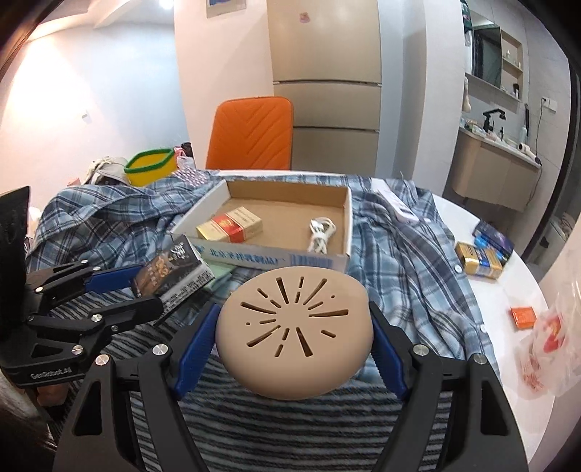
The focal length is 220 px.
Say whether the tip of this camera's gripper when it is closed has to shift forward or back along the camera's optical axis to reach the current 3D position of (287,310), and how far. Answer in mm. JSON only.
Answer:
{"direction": "back", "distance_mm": 25}

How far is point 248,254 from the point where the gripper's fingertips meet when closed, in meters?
0.149

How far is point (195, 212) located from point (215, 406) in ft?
0.951

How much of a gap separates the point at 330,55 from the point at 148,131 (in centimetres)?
279.4

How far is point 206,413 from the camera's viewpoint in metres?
0.122

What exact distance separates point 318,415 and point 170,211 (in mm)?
397

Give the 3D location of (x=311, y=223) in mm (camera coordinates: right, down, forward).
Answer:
(32, -32, 334)

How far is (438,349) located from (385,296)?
0.095 metres

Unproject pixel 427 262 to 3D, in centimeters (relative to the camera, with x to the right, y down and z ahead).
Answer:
(18.1, 2.3, 25.3)

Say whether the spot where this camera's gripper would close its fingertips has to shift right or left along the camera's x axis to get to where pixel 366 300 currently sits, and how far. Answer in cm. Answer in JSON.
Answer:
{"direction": "right", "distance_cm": 3.7}

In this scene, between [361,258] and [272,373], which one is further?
[361,258]

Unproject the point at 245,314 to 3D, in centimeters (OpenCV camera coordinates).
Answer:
(-2.2, 3.4, 10.4)

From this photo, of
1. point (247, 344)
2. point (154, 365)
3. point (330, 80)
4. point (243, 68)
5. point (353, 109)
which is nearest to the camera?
point (154, 365)

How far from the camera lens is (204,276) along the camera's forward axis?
151mm

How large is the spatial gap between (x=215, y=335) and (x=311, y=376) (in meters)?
0.052

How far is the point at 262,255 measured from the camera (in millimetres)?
261

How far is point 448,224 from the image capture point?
1.161ft

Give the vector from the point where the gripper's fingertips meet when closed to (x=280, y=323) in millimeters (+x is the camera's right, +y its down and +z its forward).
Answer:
(-6, -1, -31)

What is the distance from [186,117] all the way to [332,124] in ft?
4.319

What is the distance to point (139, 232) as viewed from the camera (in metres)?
0.340

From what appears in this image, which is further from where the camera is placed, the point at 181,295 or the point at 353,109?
the point at 353,109

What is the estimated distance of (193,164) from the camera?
223.1 cm

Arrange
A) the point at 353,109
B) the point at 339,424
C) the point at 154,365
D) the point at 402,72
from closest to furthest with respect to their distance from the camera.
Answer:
the point at 154,365
the point at 339,424
the point at 353,109
the point at 402,72

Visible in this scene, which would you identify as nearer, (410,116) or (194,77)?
(410,116)

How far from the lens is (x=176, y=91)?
2479mm

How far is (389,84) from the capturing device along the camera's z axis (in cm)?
112.9

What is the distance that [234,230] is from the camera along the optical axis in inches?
12.23
